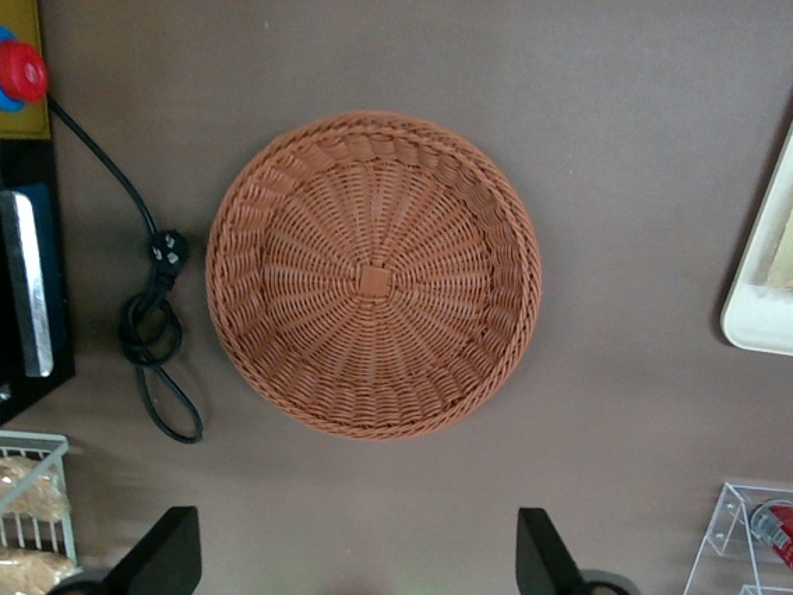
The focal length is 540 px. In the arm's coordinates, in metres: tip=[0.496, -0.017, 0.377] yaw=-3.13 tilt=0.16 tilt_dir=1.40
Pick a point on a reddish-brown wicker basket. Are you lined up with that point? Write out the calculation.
Reddish-brown wicker basket: pixel (372, 275)
Going straight down, the gripper lands at: (398, 275)
Gap right in the picture ~ -0.024 m
Gap up in the picture ~ 0.000 m
Picture right, in the arm's axes = (cos(yaw), sin(yaw)) = (cos(-3.13), sin(-3.13)) = (-1.000, -0.012)
Picture up, in the arm's axes = (-sin(yaw), cos(yaw)) = (0.012, -1.000)
Move = gap right * picture right + gap up * picture up = -0.024 * (-1.000, -0.012) + 0.000 * (0.012, -1.000) = (0.024, 0.000) m
Target = tip + move = (0.496, -0.017) + (0.024, 0.000) = (0.520, -0.017) m
Distance to move = sqrt(0.024**2 + 0.000**2) = 0.024 m
Lined up (within 0.02 m)? 0.024 >= 0.02, so no
